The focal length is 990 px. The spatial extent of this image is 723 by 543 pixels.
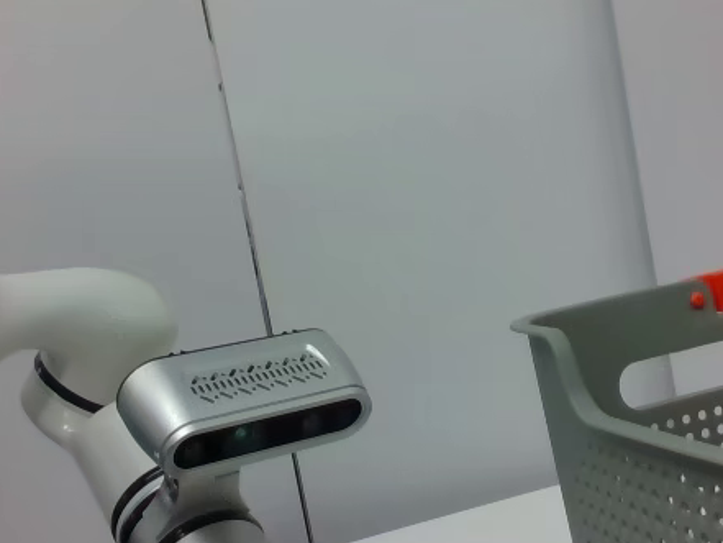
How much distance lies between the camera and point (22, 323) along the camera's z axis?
50.4 cm

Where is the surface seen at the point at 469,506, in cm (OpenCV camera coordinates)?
(9.8, 21.3, 90.7)

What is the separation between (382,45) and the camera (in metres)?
0.87

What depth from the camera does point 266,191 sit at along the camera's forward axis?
85.2cm

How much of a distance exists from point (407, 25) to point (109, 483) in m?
0.53

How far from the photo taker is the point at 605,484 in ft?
1.49

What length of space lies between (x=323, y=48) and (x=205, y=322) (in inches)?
10.09

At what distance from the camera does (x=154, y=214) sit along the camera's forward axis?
82.9 centimetres

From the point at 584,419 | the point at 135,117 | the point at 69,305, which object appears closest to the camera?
the point at 584,419

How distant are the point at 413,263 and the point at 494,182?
0.10 m

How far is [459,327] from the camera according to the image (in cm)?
89.9

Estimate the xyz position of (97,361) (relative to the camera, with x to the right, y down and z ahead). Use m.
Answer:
(-0.141, 0.048, 0.527)

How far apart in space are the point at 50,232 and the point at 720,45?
0.55 metres

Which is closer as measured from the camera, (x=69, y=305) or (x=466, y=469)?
(x=69, y=305)

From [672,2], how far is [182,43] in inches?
15.75

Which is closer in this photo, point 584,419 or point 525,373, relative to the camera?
point 584,419

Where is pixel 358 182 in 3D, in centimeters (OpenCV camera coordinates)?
(-0.3, -7.8, 87.0)

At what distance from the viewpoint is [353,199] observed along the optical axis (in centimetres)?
87.0

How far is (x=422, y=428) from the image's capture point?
895mm

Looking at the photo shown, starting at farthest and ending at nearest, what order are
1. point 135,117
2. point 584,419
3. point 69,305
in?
point 135,117
point 69,305
point 584,419

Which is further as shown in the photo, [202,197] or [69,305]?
[202,197]

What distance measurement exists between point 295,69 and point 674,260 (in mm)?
368

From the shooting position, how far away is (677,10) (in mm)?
816
